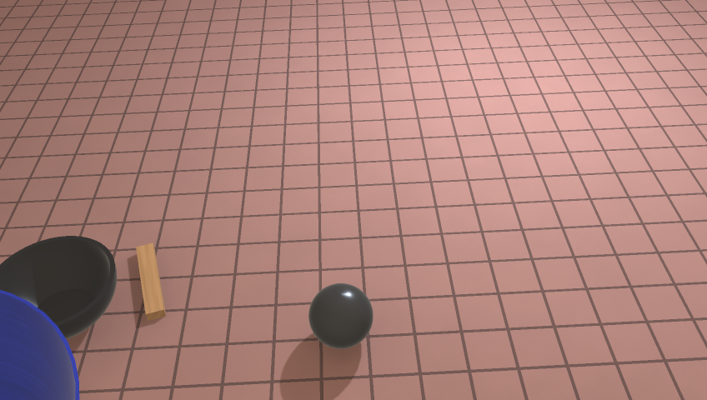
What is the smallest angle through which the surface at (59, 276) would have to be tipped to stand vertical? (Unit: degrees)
43 deg
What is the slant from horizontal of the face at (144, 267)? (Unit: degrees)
0 deg
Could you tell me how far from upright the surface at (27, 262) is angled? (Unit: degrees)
15 deg
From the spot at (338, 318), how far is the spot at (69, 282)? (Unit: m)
0.210 m
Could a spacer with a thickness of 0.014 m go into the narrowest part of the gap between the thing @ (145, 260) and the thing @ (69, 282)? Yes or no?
yes
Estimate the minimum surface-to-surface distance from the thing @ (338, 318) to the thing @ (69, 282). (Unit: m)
0.133 m
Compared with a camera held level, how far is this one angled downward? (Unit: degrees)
41 deg
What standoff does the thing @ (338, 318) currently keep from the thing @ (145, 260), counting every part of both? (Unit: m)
0.106 m
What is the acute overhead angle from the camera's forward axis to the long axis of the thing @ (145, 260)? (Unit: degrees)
17 deg
